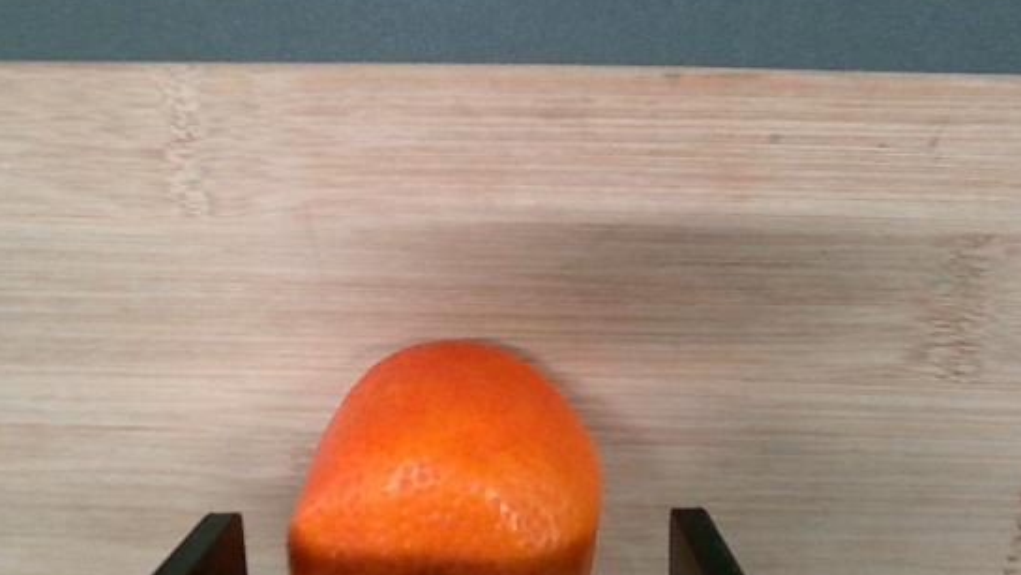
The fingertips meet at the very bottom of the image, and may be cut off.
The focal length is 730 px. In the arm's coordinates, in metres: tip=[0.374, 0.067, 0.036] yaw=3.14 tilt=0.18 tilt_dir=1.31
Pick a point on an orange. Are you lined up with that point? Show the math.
Orange: at (448, 510)
Going straight down, the gripper lands at: (460, 557)
Error right in the picture ≈ 0.001 m
Error up in the picture ≈ 0.028 m
Picture right, in the arm's axes = (cos(yaw), sin(yaw)) = (cos(3.14), sin(3.14)) = (-1.000, 0.002)
Picture up, in the arm's axes = (-sin(yaw), cos(yaw)) = (-0.002, -1.000)
Move = error right · picture right + error up · picture up = 0.001 · (-1.000, 0.002) + 0.028 · (-0.002, -1.000) = (-0.001, -0.028) m
Goal = tip + move = (0.374, 0.067) + (-0.001, -0.028) = (0.373, 0.039) m
Length of the move = √((-0.001)² + (-0.028)²) = 0.028 m
Lined up (within 0.02 m)? 0.028 ≥ 0.02, so no
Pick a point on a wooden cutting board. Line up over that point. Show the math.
Wooden cutting board: at (806, 293)
Going straight down, the gripper lands at: (460, 557)
Error right in the picture ≈ 0.081 m
Error up in the picture ≈ 0.054 m
Picture right, in the arm's axes = (cos(yaw), sin(yaw)) = (cos(3.14), sin(3.14)) = (-1.000, 0.002)
Picture up, in the arm's axes = (-sin(yaw), cos(yaw)) = (-0.002, -1.000)
Move = error right · picture right + error up · picture up = 0.081 · (-1.000, 0.002) + 0.054 · (-0.002, -1.000) = (-0.081, -0.054) m
Goal = tip + move = (0.374, 0.067) + (-0.081, -0.054) = (0.293, 0.013) m
Length of the move = √((-0.081)² + (-0.054)²) = 0.097 m
Lined up before moving (within 0.02 m)? 0.097 ≥ 0.02, so no
